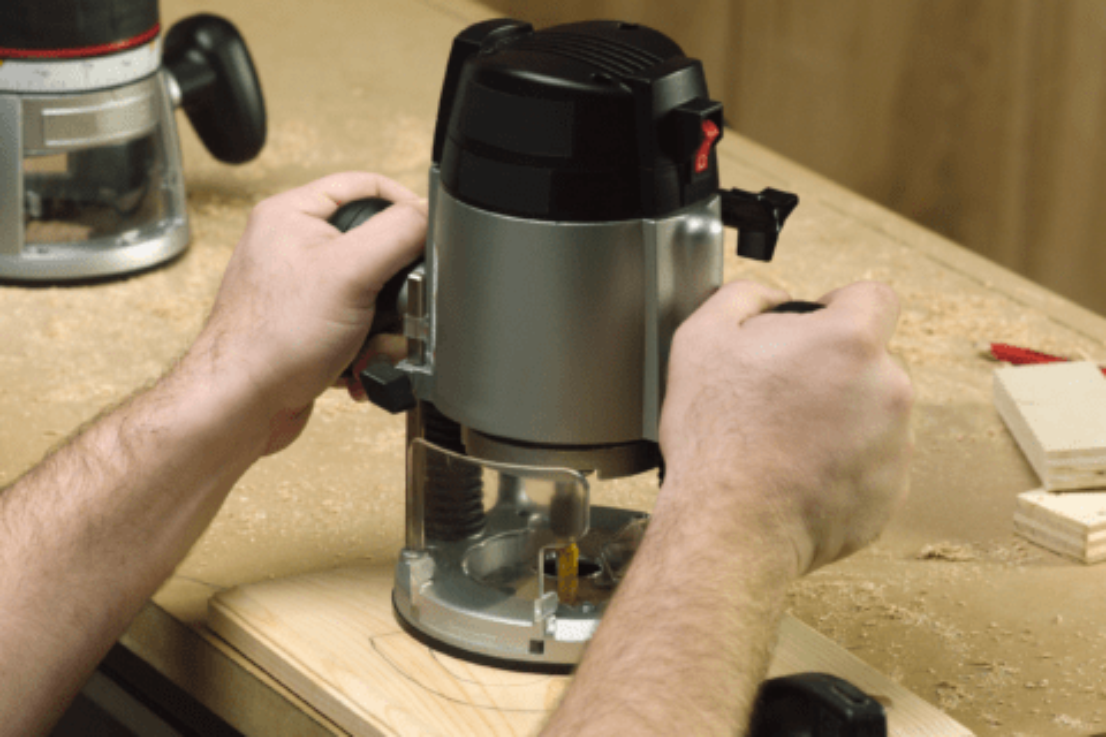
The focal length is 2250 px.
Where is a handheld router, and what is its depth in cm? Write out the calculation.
Location: (549, 323)
Edge pixels: (480, 659), (609, 24)
Apparent size = √((609 − 480)² + (659 − 24)²) = 648 px
Real size ≈ 27.0 cm
Depth = focal length × real size ÷ apparent size = 2250 × 27.0 ÷ 648 = 93.8 cm
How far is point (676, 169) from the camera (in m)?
0.916
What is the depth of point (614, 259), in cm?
91.8
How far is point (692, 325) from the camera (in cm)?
92.2
